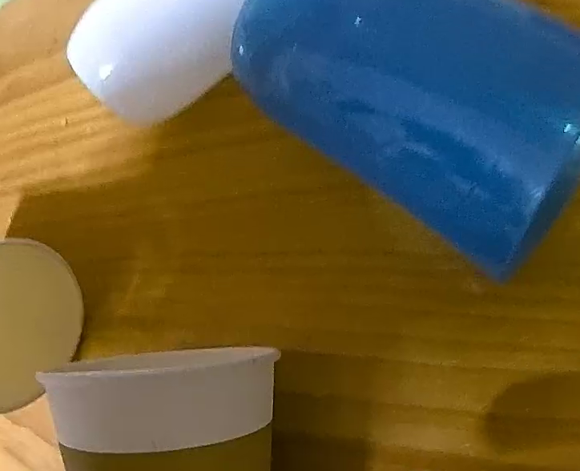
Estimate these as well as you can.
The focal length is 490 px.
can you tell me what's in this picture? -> it's a close view of a wooden surface with a shiny blue cup-like object, a smooth white object next to it, a paper cup with a brownish band, and a pale round thing at the left edge.
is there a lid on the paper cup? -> no, its rim has no lid on it.
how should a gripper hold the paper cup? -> grip it gently around the sides so the thin wall doesn't get crushed.
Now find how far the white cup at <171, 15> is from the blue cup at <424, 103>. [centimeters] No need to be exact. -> 10 cm
